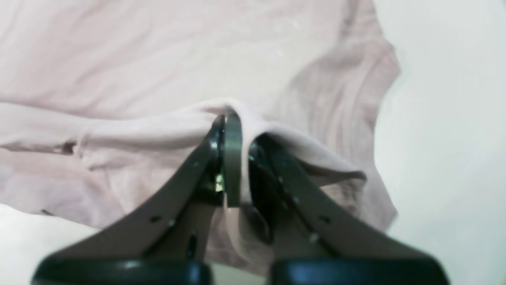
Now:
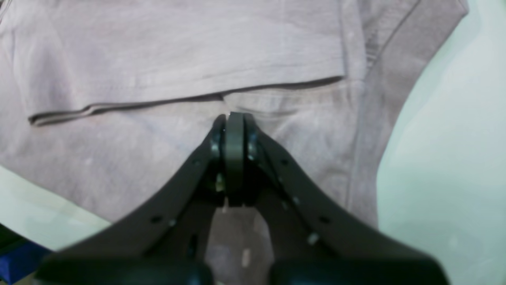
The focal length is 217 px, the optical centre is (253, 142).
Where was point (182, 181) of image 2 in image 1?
on the gripper
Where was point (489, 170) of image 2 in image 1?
out of view
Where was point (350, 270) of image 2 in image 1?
on the gripper
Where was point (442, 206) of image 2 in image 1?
out of view
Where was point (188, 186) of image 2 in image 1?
on the gripper
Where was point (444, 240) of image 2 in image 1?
out of view
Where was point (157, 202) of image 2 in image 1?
on the gripper
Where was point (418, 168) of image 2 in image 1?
out of view
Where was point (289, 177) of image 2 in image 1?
on the gripper
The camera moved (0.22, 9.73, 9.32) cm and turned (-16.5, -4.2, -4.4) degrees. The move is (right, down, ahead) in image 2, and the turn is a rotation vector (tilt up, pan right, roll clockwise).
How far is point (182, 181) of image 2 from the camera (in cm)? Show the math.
Match in image 1: it moves with the camera, so can't triangulate
Depth: about 7.3 cm
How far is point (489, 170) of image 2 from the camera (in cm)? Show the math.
Match in image 1: out of view, so can't triangulate
Depth: about 11.4 cm
